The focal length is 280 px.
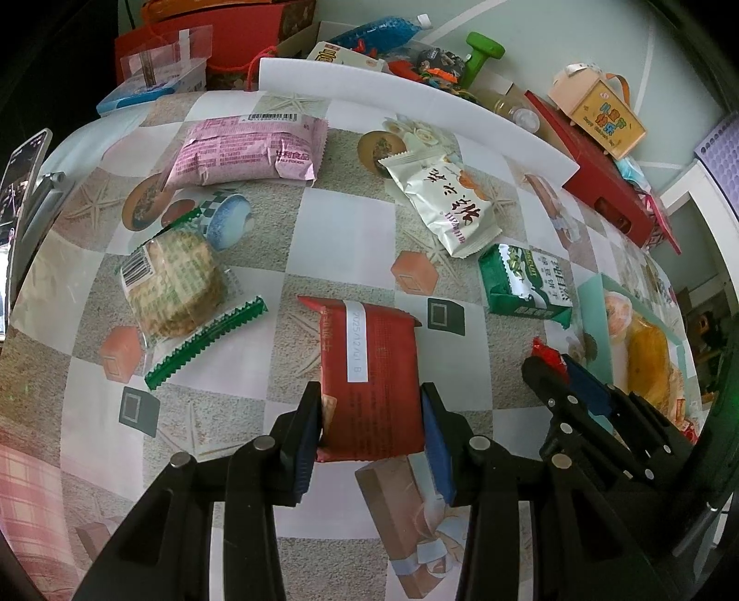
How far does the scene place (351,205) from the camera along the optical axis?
0.567 feet

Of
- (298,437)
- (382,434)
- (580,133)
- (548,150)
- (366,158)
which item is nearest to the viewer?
(298,437)

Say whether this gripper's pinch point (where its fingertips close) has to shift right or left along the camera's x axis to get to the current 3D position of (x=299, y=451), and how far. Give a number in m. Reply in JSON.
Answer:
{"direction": "left", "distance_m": 0.020}

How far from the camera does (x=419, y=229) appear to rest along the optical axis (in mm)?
181

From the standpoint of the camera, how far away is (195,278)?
10.9 centimetres

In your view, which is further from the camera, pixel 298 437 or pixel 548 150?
pixel 548 150

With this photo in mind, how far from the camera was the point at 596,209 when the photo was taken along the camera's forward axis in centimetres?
35.8

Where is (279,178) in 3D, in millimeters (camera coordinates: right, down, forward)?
(-59, -93, 166)

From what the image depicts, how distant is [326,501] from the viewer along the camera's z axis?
4.37 inches

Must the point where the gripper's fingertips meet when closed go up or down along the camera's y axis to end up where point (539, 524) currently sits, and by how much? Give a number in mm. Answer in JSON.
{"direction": "down", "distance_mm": 19}

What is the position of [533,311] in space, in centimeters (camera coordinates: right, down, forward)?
(11.3, -0.5, 17.2)

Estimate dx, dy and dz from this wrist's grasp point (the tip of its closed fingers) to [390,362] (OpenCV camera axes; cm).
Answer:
(0.9, -1.7, -1.8)

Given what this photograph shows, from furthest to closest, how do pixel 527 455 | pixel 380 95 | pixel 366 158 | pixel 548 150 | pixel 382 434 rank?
1. pixel 548 150
2. pixel 380 95
3. pixel 366 158
4. pixel 527 455
5. pixel 382 434

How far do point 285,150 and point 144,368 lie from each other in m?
0.142

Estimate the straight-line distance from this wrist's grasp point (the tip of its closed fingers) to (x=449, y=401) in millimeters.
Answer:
47

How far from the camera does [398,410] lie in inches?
4.18

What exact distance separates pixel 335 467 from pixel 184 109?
0.298 metres

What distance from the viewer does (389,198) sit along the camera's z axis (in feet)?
0.600

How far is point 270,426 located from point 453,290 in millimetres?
129

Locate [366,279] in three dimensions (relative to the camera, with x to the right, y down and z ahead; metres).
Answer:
(-0.001, -0.022, 0.156)

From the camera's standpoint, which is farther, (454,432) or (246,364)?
(246,364)

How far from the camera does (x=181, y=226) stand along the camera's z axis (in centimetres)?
12.2

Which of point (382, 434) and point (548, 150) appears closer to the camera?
point (382, 434)

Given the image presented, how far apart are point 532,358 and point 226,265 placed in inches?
7.43

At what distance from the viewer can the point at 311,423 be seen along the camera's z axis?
3.62 inches

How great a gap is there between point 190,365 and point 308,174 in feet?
0.409

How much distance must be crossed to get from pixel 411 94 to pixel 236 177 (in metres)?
0.204
